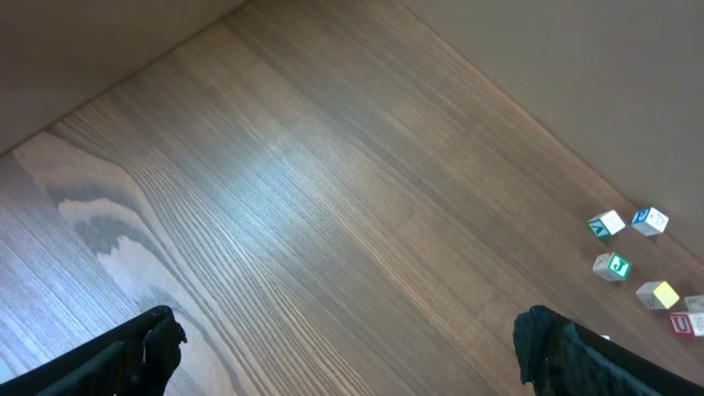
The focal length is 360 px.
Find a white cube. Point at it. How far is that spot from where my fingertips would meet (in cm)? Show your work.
Where the fingertips would meet: at (349, 325), depth ≈ 9.5 cm
White cube: at (649, 221), depth ≈ 55.0 cm
Ahead = object depth - fingertip depth = 55.0 - 9.5 = 45.5 cm
Right of the fingertips ≈ 46.3 cm
Down from the fingertips ≈ 0.1 cm
Total distance = √(ahead² + right² + down²) = √(45.5² + 46.3² + 0.1²) = 64.9 cm
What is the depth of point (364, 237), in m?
0.53
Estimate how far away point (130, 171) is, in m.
0.52
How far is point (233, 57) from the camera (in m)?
0.60
